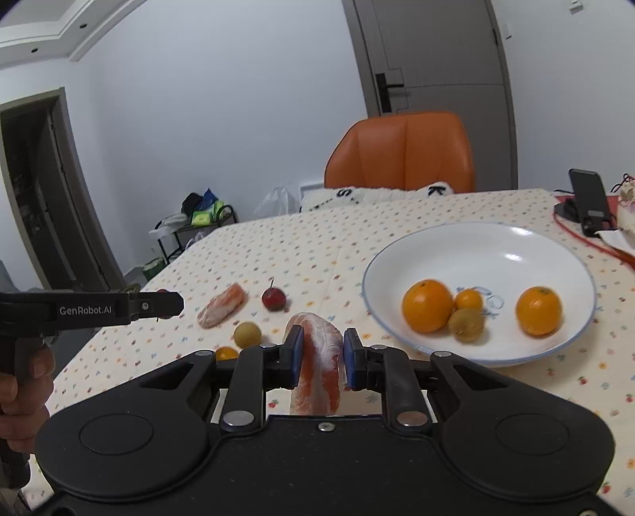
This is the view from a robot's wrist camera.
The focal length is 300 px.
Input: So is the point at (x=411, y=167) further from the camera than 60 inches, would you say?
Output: Nope
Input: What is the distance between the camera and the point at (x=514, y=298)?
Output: 9.0 inches
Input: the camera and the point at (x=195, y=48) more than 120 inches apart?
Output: Nope
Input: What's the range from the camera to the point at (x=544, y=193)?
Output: 17.4 inches
